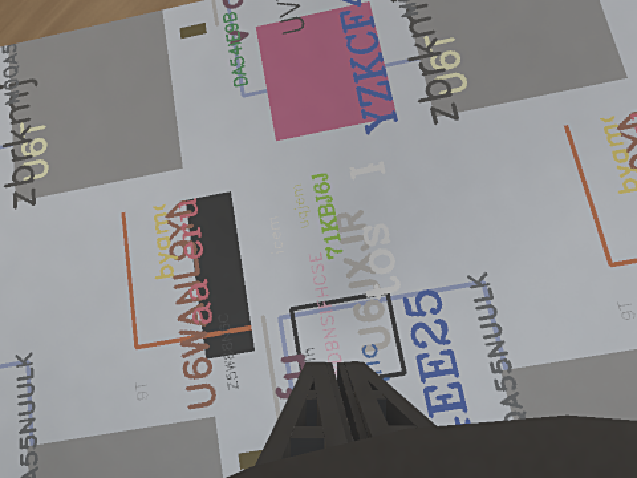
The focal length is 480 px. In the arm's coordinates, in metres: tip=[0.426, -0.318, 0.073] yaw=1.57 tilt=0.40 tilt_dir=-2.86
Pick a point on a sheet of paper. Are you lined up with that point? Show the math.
Sheet of paper: at (272, 230)
Where the gripper would land: (333, 384)
Gap right in the image ≈ -0.015 m
Gap up in the image ≈ 0.041 m
Image right, in the arm's axes = (cos(yaw), sin(yaw)) = (cos(1.57), sin(1.57)) = (0.001, 1.000)
Image up, in the arm's axes = (-sin(yaw), cos(yaw)) = (-1.000, 0.001)
Move = gap right × image right + gap up × image up = -0.015 × (0.001, 1.000) + 0.041 × (-1.000, 0.001) = (-0.041, -0.015) m
Target = tip + move = (0.426, -0.318) + (-0.041, -0.015) = (0.385, -0.333) m
Distance to move = √((-0.041)² + (-0.015)²) = 0.044 m
Lined up (within 0.02 m)? 0.044 ≥ 0.02, so no
